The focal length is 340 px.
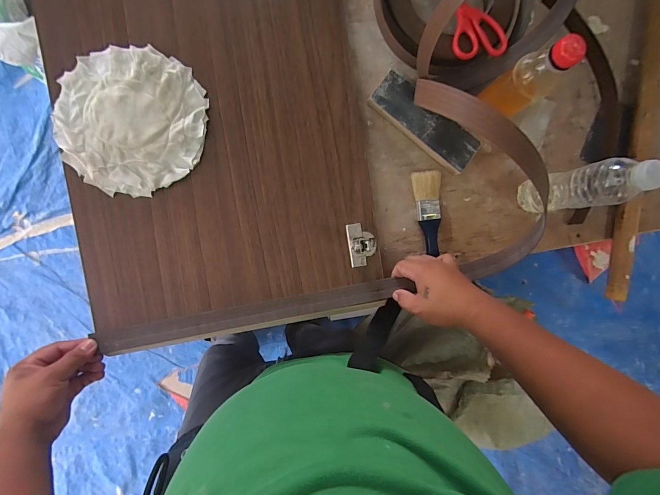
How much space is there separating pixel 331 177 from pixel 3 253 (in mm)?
1270

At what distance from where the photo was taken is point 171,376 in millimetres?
1212

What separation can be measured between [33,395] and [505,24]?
77.9cm

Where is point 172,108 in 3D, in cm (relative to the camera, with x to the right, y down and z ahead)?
(-20.7, -18.3, 45.0)

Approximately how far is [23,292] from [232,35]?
3.981ft

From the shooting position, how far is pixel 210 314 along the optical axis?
0.463 meters

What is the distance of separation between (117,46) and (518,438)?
40.55 inches

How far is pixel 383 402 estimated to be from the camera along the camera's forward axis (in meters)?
0.282

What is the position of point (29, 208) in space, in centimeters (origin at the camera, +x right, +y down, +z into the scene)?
(-101.3, -13.2, 114.8)

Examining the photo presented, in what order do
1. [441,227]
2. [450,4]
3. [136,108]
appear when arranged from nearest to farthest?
[450,4] < [136,108] < [441,227]

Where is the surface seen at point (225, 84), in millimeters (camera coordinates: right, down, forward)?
(-142, -222, 466)

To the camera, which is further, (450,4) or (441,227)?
(441,227)

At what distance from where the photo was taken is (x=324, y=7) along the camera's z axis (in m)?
0.483

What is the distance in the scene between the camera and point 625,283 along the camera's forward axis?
1.766 ft

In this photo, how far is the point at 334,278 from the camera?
48.7 centimetres

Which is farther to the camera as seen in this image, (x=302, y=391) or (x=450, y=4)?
(x=450, y=4)

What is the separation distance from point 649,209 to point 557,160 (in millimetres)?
225

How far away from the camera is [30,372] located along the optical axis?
0.385m

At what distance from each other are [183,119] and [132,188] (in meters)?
0.113

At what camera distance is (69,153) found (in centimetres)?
43.4

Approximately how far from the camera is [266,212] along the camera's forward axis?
0.474 metres

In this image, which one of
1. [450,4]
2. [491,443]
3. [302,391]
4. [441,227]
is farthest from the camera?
[491,443]

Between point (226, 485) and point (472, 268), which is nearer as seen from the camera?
point (226, 485)
